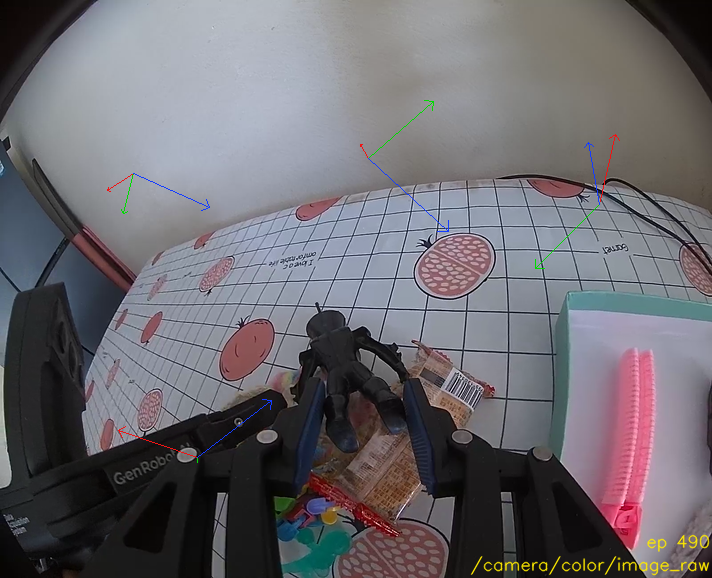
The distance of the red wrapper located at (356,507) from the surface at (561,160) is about 17 inches.
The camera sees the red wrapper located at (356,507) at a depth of 4 inches.
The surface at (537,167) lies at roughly 11 inches from the camera.
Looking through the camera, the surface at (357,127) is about 12 inches away.
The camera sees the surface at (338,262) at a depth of 10 inches.
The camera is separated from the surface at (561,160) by 10 inches.
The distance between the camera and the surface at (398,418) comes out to 4 inches.
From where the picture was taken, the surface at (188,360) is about 10 inches away.
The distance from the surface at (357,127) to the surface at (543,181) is 9 inches.
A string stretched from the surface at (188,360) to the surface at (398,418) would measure 10 inches.
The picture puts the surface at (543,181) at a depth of 9 inches.
